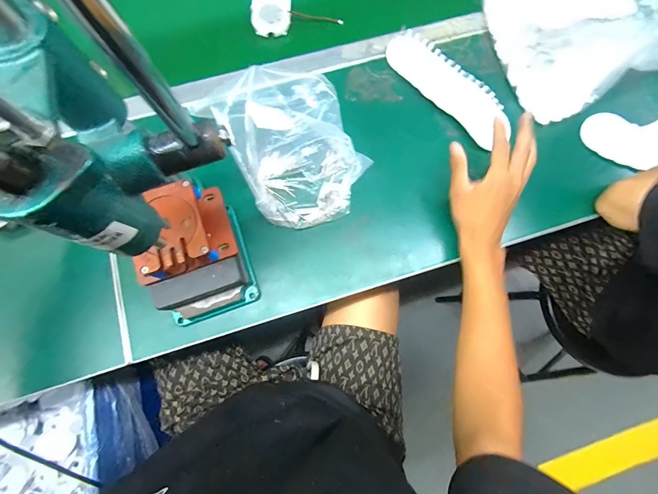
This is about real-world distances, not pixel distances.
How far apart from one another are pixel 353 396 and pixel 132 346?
0.339 metres

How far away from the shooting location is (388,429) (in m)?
0.500

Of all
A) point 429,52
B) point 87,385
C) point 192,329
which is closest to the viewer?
point 192,329

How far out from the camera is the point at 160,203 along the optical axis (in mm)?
322

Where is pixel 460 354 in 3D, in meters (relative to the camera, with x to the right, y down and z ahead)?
(0.170, 0.138, 0.395)

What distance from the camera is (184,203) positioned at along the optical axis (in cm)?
32.7

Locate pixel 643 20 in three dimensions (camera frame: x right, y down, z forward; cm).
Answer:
(41.2, -29.6, 40.1)

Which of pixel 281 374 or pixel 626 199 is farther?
pixel 281 374

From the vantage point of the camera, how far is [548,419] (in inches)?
34.80

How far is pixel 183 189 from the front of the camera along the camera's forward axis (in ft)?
1.085

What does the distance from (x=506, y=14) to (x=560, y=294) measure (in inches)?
21.69

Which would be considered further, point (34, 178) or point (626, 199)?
point (626, 199)

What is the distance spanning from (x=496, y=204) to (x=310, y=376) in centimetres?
39.7

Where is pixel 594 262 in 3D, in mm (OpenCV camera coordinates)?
(524, 30, 605)

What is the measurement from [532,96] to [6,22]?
59.4 centimetres

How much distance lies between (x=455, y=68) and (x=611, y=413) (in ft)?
3.198

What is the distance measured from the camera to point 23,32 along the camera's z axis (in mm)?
181

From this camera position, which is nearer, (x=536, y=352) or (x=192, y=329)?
(x=192, y=329)

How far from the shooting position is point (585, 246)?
61.3 cm

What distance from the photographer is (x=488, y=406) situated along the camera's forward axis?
0.341m

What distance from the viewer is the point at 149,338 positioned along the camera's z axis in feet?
1.305

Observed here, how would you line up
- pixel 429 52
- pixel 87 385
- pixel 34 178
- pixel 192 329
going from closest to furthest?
pixel 34 178
pixel 192 329
pixel 429 52
pixel 87 385

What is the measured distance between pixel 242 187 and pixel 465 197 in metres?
0.301
